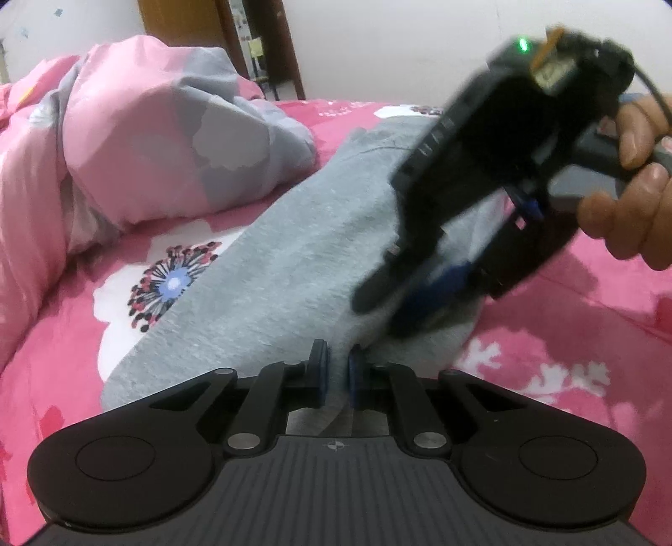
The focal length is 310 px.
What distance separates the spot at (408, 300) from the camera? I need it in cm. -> Roughly 18.1 cm from the viewpoint.
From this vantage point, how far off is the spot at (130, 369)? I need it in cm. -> Roughly 19.6 cm.
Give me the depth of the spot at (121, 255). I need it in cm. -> Around 38.4 cm.
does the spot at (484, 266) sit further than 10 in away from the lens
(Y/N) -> N
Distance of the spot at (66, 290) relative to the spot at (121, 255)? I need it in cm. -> roughly 11.4 cm
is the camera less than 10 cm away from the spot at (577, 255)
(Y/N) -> N
